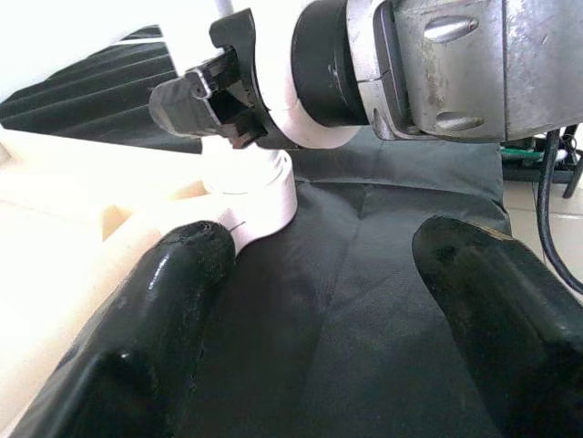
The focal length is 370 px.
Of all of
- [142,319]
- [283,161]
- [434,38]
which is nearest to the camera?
[142,319]

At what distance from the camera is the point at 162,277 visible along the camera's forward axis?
0.068m

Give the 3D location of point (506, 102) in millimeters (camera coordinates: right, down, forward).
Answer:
(48, -26, 85)

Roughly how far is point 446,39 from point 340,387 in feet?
0.461

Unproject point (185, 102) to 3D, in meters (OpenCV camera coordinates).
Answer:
(-0.043, -0.044, 0.143)

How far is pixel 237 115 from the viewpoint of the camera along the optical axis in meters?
0.140

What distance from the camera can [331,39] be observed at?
0.112 metres

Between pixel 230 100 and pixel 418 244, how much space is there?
8.8 cm

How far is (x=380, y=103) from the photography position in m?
0.105

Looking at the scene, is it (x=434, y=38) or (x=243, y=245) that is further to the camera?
(x=243, y=245)

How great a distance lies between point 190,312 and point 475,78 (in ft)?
0.265

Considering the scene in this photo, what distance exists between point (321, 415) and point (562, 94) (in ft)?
0.464

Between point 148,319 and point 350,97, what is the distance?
0.281 ft

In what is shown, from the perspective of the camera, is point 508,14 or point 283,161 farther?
point 283,161

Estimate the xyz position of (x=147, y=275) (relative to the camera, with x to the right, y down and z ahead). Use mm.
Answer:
(-28, 11, 69)

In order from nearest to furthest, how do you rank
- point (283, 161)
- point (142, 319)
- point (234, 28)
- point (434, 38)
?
point (142, 319) → point (434, 38) → point (234, 28) → point (283, 161)

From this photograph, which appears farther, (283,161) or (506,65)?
(283,161)

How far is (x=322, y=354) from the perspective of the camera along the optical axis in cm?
17.6

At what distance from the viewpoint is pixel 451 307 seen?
8.2 centimetres

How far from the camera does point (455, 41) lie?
0.083 meters

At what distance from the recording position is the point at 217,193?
0.234 m

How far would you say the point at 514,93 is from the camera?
0.083 meters
